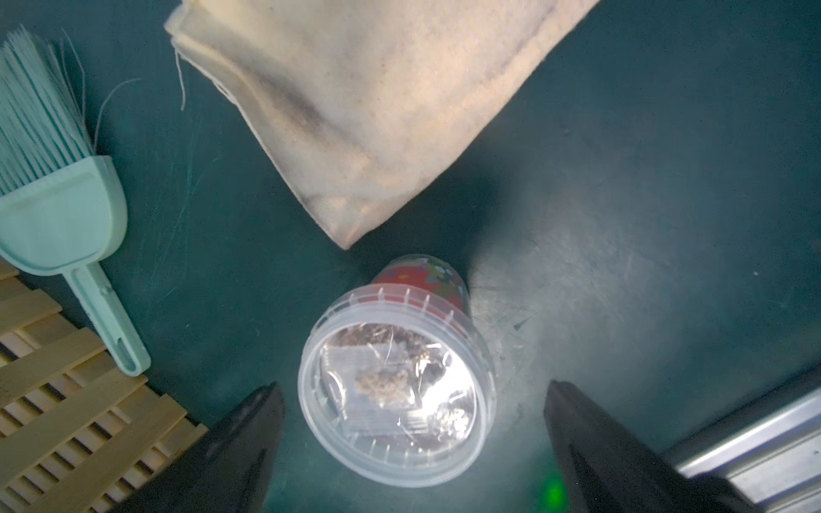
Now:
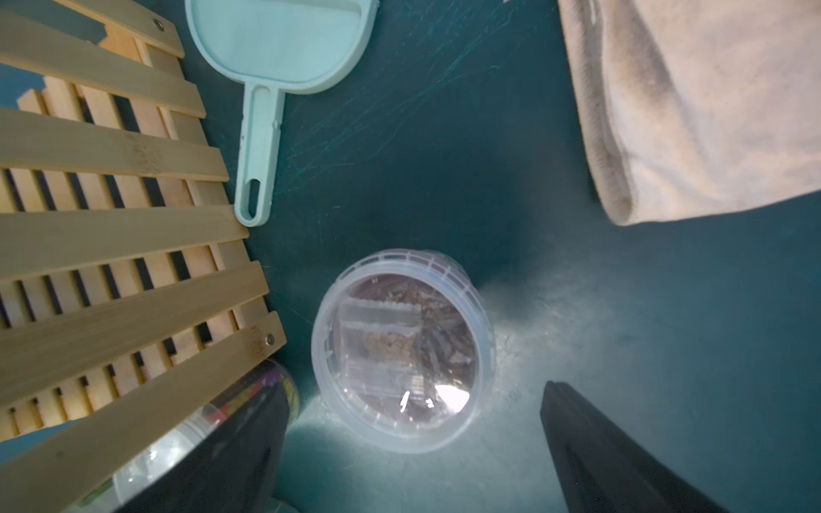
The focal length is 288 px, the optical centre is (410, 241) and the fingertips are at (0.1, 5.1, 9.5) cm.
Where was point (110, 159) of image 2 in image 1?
out of view
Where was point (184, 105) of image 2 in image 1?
[31, 316]
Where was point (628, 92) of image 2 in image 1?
[297, 138]
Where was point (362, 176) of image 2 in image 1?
[190, 292]
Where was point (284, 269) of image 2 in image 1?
[201, 382]
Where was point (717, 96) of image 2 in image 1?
[368, 97]
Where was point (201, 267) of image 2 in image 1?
[112, 428]
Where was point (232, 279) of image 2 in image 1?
[145, 422]
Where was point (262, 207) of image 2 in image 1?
[136, 356]
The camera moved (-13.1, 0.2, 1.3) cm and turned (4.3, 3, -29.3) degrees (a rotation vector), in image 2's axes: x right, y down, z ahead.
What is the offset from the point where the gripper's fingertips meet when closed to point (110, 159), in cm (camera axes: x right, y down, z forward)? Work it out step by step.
Same point in image 1: out of view, so can't triangulate
Estimated depth ≈ 13.0 cm
Right of the camera ≈ -13.6 cm
Down from the camera ≈ -3.4 cm
Offset = (right, down, depth) - fingertips = (-13.6, -3.4, 13.0) - (0.1, 5.1, 9.5) = (-13.7, -8.5, 3.5) cm
Would the fingertips close on that exact spot? no
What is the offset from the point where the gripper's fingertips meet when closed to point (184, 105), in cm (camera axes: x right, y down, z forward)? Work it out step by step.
Same point in image 1: (31, 316)
Lens distortion: small
Without the rotation = (31, 316) rotated by (-4.3, -3, 29.3) degrees = (-4, 130)
Shift in x = -4 - 184 = -188 px
Pixels from centre = -4 - 410 = -414 px
Depth = (focal length × move right - pixels from centre × move ahead) / shift = (288 × (-13.1) - (-414) × 1.3) / (-188) = (-3772.8 - (-538.2)) / (-188) = -3234.6 / (-188) = 17.2 cm
Right of the camera ≈ -13.6 cm
Down from the camera ≈ -7.6 cm
Offset = (right, down, depth) - fingertips = (-13.6, -7.6, 17.2) - (0.1, 5.1, 9.5) = (-13.7, -12.7, 7.7) cm
Would the fingertips close on that exact spot? no
